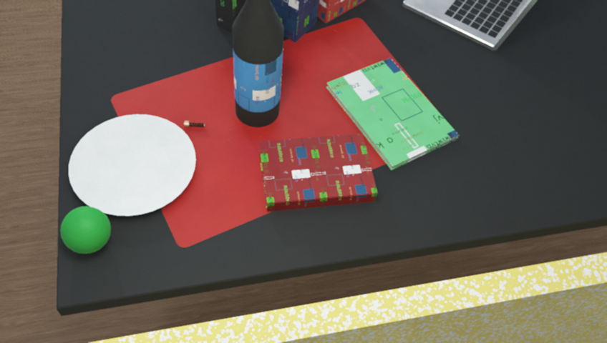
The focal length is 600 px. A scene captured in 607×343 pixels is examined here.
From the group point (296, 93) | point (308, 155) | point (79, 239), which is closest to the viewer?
point (79, 239)

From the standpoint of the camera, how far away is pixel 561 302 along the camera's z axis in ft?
1.338

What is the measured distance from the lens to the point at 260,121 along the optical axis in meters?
0.999

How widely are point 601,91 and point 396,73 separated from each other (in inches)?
15.37

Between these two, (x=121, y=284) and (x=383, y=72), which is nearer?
(x=121, y=284)

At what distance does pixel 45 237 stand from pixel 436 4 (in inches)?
50.60

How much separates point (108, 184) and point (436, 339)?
2.120 ft

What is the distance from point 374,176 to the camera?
3.185 ft

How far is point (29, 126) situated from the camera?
1984 mm

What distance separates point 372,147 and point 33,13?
1.809 m

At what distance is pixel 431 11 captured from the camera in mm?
1193

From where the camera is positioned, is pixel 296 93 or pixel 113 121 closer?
pixel 113 121

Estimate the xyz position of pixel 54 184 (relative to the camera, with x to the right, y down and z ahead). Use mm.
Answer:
(-779, 41, 1866)

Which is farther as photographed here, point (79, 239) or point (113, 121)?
point (113, 121)

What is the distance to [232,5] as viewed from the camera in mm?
1074

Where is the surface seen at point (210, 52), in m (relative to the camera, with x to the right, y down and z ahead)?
(-0.172, -0.220, 1.102)

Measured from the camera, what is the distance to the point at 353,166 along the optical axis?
0.948m

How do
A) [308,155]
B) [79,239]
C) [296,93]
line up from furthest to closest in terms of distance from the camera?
[296,93]
[308,155]
[79,239]

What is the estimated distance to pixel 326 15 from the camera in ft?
3.775

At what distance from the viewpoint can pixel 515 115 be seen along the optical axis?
1.067 metres

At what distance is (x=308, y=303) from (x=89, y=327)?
1.983 feet

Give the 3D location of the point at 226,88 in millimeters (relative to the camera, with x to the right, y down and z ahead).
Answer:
(-136, -147, 1055)

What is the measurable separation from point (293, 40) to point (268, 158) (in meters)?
0.296
